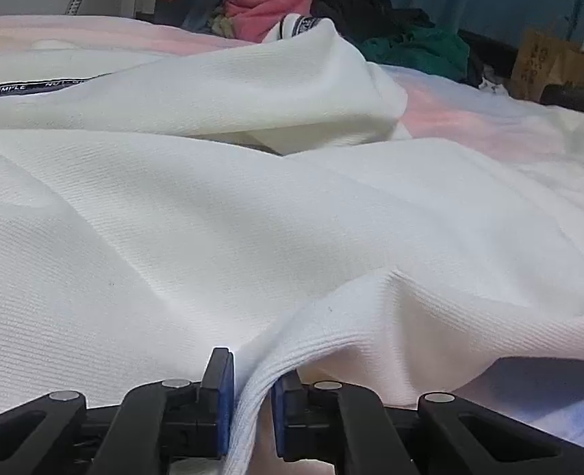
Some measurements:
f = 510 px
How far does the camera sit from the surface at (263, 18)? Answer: The estimated depth of the surface at (263, 18) from the camera is 1356 mm.
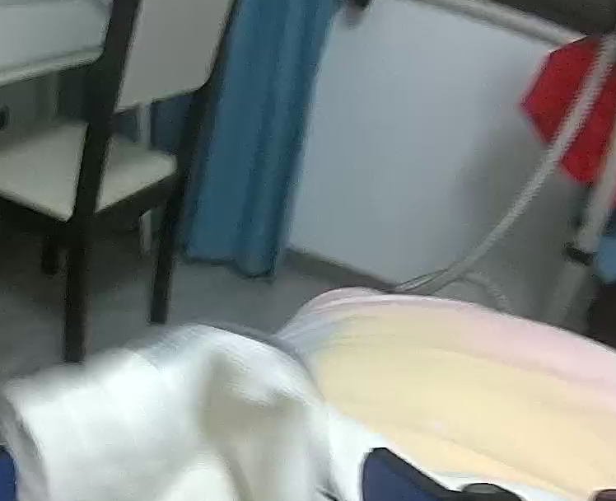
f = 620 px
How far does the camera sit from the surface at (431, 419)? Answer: The estimated depth of the surface at (431, 419) from the camera is 381 mm.
